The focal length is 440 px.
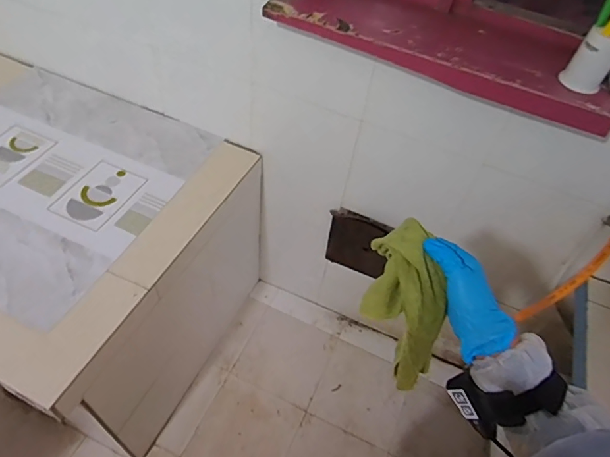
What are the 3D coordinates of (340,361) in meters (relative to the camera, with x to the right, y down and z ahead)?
(0.137, 0.516, 1.715)

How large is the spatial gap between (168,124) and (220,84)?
252mm

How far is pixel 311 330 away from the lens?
1.778 meters

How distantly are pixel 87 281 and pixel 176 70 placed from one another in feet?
2.072

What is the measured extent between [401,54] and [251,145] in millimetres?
588

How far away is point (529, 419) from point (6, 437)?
1.655 m

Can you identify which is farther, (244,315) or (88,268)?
(244,315)

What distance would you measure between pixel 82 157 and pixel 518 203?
119.9 centimetres

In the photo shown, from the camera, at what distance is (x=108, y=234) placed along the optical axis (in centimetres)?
108.9

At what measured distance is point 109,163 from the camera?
123.9 centimetres

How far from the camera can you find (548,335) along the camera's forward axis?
144.4 centimetres

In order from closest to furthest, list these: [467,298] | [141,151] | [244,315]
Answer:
[467,298]
[141,151]
[244,315]

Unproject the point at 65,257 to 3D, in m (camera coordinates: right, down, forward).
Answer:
(-0.560, 0.069, 1.033)

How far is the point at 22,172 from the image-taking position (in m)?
1.194

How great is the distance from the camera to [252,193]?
1832mm

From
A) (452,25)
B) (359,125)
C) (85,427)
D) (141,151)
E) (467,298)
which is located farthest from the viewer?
(85,427)

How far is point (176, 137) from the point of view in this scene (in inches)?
52.77

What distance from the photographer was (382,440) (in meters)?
1.571

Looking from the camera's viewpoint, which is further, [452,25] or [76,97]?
[76,97]

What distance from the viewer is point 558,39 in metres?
0.950

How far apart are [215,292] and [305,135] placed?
0.855m

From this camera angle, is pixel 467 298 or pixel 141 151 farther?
pixel 141 151

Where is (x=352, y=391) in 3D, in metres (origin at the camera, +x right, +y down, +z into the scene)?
(0.179, 0.610, 1.653)
